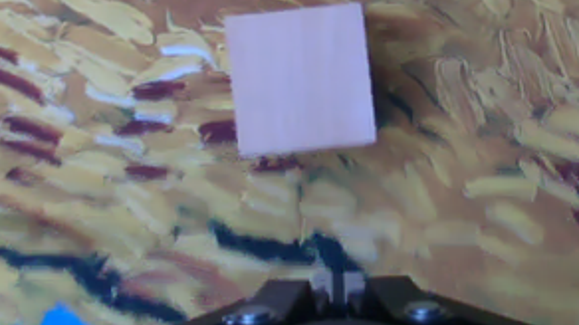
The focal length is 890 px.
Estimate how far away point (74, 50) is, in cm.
45.5
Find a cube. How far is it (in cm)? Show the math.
Location: (298, 48)
Edges: (293, 11), (308, 149)
Size in pixels = √((308 - 293)² + (149 - 11)²) = 139 px
True size ≈ 6.2 cm
Depth = focal length × true size / size in pixels = 890 × 6.2 / 139 = 39.7 cm
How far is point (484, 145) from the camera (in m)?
0.463
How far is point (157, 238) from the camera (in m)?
0.461
